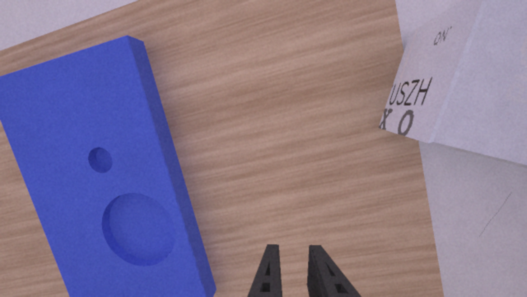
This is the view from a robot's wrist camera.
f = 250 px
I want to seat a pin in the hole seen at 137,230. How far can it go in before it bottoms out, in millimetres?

6

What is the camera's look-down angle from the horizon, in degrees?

77

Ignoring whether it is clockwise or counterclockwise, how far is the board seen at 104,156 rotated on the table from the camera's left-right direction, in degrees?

76

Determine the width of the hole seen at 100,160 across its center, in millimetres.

13

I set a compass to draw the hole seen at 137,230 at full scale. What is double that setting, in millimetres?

42

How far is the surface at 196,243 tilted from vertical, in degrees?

0

